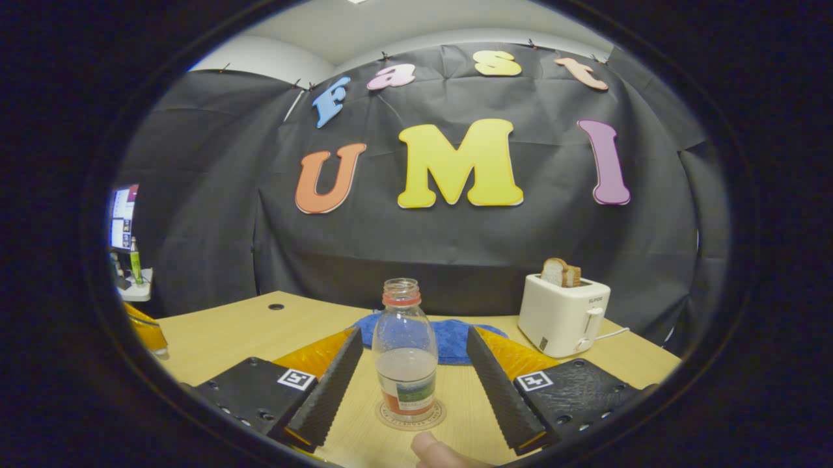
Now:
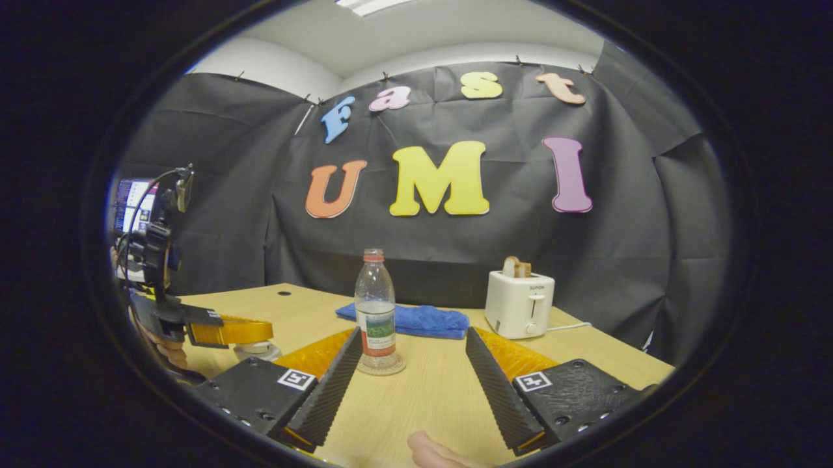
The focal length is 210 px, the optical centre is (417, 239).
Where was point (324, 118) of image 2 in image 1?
[315, 102]
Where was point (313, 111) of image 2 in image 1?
[303, 96]
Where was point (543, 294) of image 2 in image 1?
[600, 307]
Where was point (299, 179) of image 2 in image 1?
[288, 169]
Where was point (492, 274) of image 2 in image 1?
[530, 279]
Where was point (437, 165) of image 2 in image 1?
[456, 146]
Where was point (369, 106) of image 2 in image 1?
[368, 85]
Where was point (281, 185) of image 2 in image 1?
[269, 178]
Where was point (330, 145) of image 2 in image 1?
[323, 130]
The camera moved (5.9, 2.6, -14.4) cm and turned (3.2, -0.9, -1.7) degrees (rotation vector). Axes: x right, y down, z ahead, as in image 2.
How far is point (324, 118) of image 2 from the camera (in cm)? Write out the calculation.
In image 1: (315, 102)
Lens distortion: too large to triangulate
Estimated depth ≈ 110.3 cm
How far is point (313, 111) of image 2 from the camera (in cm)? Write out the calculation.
In image 1: (303, 96)
Lens distortion: too large to triangulate
Estimated depth ≈ 118.5 cm
